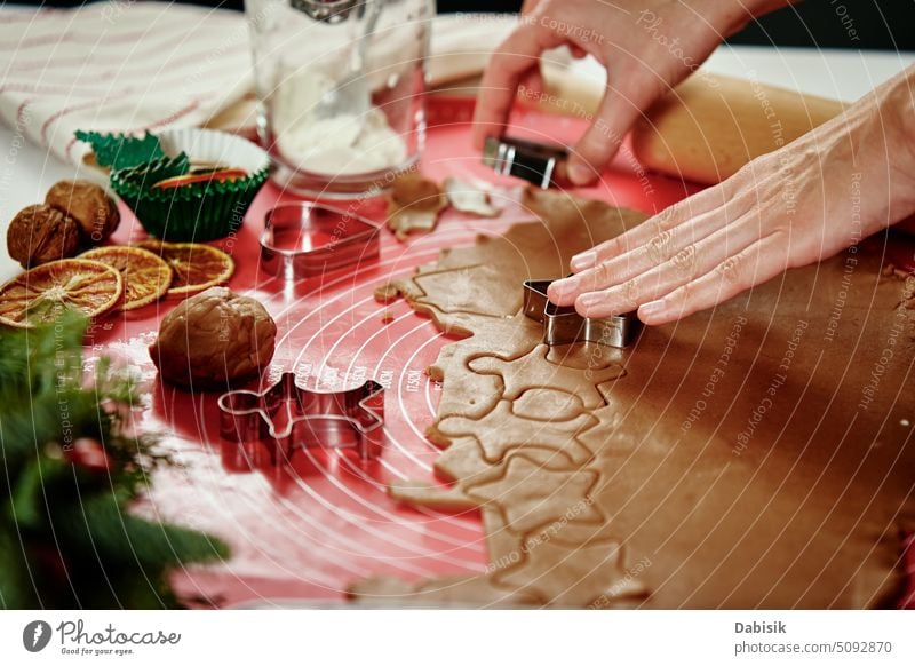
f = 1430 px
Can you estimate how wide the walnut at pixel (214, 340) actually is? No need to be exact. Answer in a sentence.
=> The physical width of the walnut at pixel (214, 340) comes out to 3 cm.
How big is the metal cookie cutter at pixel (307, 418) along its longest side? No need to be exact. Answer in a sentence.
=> Tip to tip, the metal cookie cutter at pixel (307, 418) measures about 6 cm.
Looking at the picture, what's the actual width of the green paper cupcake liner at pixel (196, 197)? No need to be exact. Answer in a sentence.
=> From the image, the width of the green paper cupcake liner at pixel (196, 197) is estimated at 6 cm.
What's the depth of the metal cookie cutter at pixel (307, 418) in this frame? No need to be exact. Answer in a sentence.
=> The camera sees the metal cookie cutter at pixel (307, 418) at a depth of 50 cm.
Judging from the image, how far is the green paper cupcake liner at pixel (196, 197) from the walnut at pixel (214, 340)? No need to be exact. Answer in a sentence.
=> From the green paper cupcake liner at pixel (196, 197) to the walnut at pixel (214, 340) it is 11 cm.
